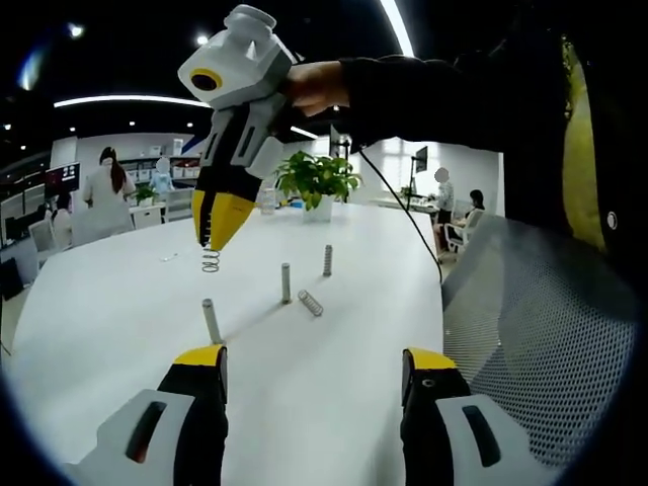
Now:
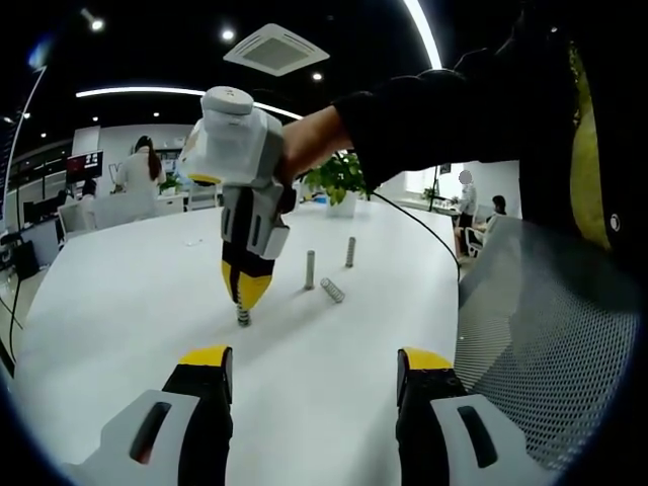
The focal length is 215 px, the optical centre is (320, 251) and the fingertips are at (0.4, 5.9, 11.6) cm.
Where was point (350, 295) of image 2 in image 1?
[329, 306]
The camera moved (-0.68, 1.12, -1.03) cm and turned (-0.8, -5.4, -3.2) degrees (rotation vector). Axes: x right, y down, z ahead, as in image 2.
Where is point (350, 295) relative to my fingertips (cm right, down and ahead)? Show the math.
In image 1: (329, 306)
Lens distortion: small
With the camera's turn undone = (329, 306) rotated by (0.8, 5.4, 3.2) degrees = (346, 304)
Disparity in y = 304 - 295 = 9 px, too small to triangulate
Depth by eye ≈ 31.4 cm
Right of the camera = (x - centre x) * depth / focal length = (350 - 320) * 31.4 / 215 = 4.4 cm
Down from the camera = (y - centre y) * depth / focal length = (295 - 251) * 31.4 / 215 = 6.4 cm
Offset = (right, down, depth) - fingertips = (4.4, 6.4, 31.4) - (0.4, 5.9, 11.6) = (4.0, 0.5, 19.8) cm
Would the fingertips close on that exact spot? no
